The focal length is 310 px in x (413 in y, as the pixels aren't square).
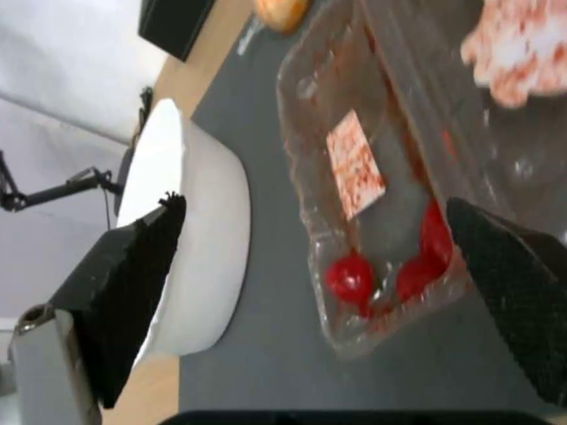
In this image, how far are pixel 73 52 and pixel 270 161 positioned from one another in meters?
0.687

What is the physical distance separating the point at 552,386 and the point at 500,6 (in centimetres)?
15.8

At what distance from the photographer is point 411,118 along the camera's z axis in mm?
214

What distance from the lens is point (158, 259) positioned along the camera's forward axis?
0.105 m

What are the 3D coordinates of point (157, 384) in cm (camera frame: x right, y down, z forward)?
(-19.7, 20.2, 49.7)

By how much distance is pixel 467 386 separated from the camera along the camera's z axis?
0.166m

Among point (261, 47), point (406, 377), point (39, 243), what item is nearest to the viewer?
point (406, 377)

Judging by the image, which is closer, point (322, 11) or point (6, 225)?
point (322, 11)

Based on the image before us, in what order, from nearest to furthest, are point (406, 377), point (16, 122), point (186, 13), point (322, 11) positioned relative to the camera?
point (406, 377) → point (322, 11) → point (186, 13) → point (16, 122)

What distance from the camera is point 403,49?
0.750ft

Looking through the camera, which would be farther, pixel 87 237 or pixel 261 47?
pixel 87 237

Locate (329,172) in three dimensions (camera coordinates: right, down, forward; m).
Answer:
(0.037, -0.024, 0.252)

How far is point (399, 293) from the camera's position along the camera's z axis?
0.630 ft

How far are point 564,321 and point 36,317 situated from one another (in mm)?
121

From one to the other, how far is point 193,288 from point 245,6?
1.091 feet

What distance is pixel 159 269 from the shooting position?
0.105 m

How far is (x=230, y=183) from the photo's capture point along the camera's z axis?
13.16 inches

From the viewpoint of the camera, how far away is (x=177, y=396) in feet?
1.429

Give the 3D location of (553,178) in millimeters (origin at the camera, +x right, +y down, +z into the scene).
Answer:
(133, -12, 150)

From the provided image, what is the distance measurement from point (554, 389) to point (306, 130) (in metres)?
0.224

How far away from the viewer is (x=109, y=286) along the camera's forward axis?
80 mm

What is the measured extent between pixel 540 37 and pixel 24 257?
1322mm

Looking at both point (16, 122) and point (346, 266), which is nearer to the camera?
point (346, 266)
